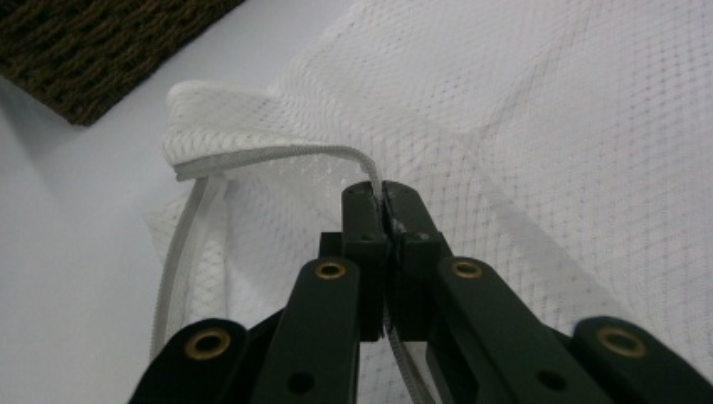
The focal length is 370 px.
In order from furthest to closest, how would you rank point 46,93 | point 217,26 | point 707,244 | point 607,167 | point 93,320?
1. point 217,26
2. point 46,93
3. point 93,320
4. point 607,167
5. point 707,244

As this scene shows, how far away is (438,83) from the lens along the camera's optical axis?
0.214 meters

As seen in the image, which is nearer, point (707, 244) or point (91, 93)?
point (707, 244)

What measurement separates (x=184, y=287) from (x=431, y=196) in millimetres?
131

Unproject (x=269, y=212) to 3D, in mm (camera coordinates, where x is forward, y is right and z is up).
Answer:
(192, -45, -5)

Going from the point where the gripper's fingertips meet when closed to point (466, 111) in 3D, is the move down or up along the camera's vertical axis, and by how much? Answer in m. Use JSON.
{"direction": "up", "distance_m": 0.058}

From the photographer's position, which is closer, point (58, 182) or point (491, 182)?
point (491, 182)

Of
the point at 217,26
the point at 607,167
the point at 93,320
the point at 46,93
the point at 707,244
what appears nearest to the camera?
the point at 707,244

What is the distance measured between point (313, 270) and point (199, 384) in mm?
30

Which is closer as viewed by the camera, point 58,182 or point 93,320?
point 93,320

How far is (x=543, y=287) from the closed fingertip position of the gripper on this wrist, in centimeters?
8.5

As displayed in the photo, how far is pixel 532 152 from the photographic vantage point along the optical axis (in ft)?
0.595

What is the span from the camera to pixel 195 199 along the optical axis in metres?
0.202

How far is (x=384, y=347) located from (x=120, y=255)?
0.167 meters

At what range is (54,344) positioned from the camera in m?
0.197

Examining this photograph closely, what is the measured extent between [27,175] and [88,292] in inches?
4.90

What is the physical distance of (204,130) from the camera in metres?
0.184

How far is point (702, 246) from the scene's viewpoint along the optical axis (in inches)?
5.72

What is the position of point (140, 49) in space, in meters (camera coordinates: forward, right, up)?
(0.262, -0.155, 0.111)

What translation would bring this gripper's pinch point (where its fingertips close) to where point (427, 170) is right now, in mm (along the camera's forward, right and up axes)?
(69, 27, 24)

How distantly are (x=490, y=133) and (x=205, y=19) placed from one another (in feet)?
0.767

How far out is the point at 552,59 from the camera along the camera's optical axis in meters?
0.203

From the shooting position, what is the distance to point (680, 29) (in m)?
0.192

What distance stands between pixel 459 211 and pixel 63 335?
222 mm

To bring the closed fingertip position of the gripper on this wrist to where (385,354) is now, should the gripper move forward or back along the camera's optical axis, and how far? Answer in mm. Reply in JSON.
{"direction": "forward", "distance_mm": 31}

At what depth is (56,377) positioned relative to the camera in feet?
0.618

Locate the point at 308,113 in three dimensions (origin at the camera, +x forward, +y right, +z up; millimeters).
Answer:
(224, -28, 55)
